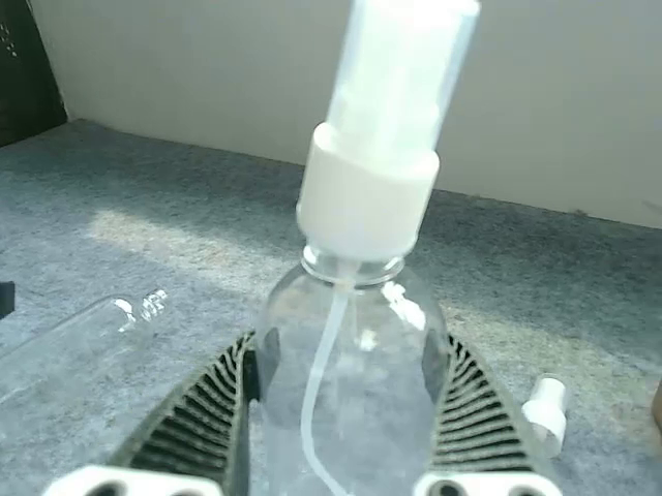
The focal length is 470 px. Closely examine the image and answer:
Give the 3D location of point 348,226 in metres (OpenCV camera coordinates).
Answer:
(0.001, -0.004, 0.081)

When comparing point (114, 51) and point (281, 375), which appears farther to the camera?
point (114, 51)

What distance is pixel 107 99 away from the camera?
2.081ft

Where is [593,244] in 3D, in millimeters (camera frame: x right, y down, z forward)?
(205, -3, 383)

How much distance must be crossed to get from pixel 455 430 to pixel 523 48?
372 millimetres

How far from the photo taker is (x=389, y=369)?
0.312ft

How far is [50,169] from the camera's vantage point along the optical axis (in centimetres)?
54.2

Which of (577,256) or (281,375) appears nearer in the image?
(281,375)

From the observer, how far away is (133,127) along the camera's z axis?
2.095ft

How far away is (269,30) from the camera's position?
47.2 centimetres

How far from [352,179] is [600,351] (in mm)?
271

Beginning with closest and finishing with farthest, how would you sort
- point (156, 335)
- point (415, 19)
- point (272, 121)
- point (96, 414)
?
point (415, 19) → point (96, 414) → point (156, 335) → point (272, 121)

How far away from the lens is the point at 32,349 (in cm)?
29.4

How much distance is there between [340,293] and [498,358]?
0.725 feet

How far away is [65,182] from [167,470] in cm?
52.5

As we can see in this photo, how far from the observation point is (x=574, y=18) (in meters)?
0.353

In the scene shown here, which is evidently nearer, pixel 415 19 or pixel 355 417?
pixel 415 19

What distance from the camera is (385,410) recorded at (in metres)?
0.099

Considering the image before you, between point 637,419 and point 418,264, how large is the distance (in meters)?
0.173

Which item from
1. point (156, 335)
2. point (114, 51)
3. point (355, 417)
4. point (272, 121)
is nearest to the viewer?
point (355, 417)

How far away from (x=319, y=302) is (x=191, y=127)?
55.4cm

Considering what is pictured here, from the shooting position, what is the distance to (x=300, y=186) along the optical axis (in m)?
0.490

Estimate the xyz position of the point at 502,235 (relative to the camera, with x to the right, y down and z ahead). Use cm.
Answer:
(13.6, -1.2, 39.9)
